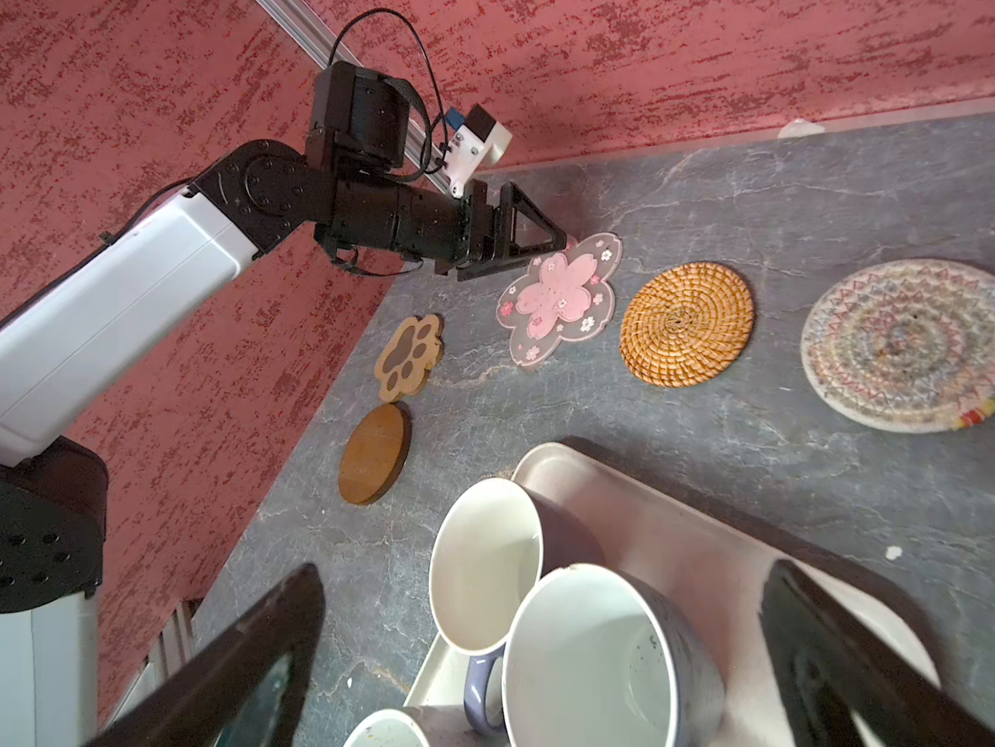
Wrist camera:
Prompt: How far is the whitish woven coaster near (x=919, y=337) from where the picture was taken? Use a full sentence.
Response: Looking through the camera, the whitish woven coaster near (x=919, y=337) is about 0.258m away.

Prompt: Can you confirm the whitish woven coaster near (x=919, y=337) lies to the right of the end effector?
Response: Yes

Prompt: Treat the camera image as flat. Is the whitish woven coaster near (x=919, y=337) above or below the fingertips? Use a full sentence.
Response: The whitish woven coaster near (x=919, y=337) appears above the fingertips in the camera image.

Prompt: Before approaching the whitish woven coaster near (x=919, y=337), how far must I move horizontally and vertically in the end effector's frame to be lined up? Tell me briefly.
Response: The gripper should go 0.223m right and 0.030m down.

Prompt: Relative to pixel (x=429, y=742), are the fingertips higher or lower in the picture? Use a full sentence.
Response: In the picture, the fingertips appear higher than pixel (x=429, y=742).

